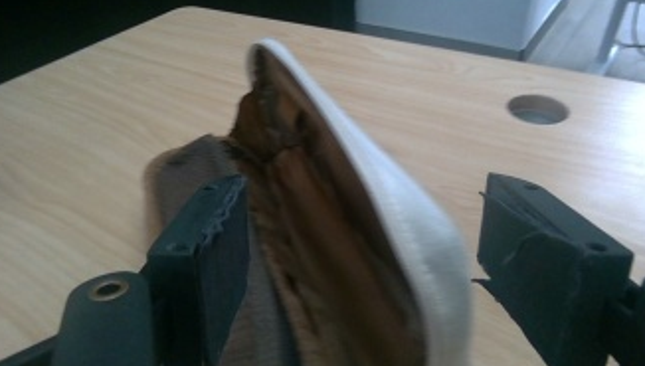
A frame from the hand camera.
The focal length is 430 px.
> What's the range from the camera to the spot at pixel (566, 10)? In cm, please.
~204.9 cm
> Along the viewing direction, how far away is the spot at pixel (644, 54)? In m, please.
~1.651 m
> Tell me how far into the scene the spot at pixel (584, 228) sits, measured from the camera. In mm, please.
~74 mm
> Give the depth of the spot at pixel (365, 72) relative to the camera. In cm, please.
~45.0 cm
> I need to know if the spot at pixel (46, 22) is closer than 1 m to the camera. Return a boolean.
true
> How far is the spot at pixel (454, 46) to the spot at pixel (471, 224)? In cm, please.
~168.0 cm
